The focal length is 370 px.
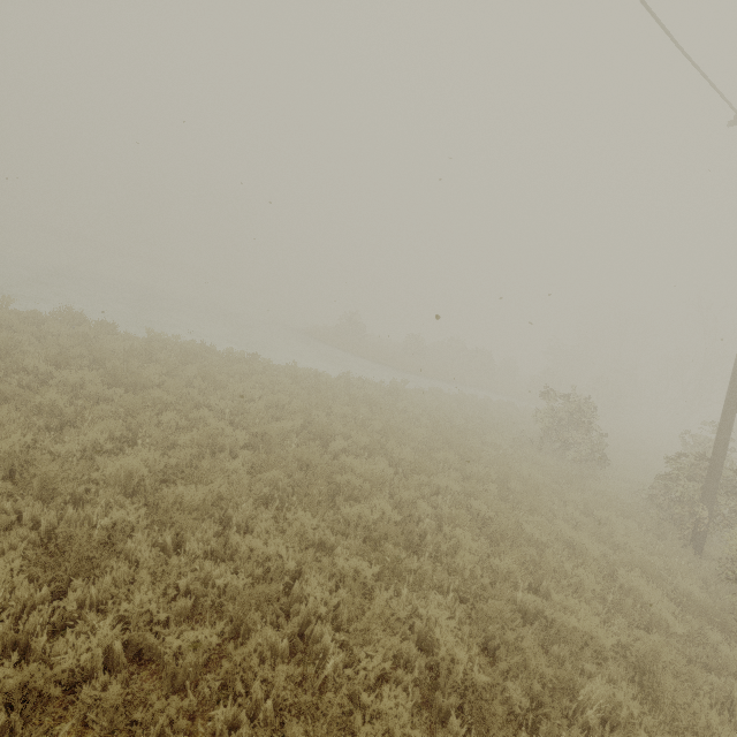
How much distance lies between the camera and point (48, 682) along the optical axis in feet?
9.64

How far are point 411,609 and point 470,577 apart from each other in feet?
3.85

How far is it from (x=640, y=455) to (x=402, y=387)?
45.6 ft

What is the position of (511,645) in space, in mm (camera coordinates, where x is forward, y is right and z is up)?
(4828, 1878, -3629)

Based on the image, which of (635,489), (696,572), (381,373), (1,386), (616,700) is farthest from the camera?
(381,373)

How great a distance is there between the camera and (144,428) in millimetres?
6547

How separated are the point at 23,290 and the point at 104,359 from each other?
12.0 m

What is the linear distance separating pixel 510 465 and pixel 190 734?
10.1 m

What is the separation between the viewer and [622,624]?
5.70m

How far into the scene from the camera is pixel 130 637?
3.56 metres

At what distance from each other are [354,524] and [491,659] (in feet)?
8.62

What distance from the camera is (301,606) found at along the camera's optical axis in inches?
172

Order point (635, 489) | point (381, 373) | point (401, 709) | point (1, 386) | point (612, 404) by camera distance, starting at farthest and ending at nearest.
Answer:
point (612, 404)
point (381, 373)
point (635, 489)
point (1, 386)
point (401, 709)

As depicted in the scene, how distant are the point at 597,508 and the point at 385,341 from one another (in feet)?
101

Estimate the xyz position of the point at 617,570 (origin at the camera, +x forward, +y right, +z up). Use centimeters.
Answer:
(717, 485, -393)

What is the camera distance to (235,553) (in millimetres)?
4812

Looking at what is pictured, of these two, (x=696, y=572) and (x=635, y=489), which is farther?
(x=635, y=489)

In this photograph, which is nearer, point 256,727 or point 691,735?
point 256,727

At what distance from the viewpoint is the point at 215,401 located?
9297 mm

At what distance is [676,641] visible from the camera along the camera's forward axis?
593 centimetres

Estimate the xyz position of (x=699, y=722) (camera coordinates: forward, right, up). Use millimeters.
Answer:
(3877, 3483, -3726)

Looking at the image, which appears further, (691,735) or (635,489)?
(635,489)

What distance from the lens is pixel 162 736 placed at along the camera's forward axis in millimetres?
2992
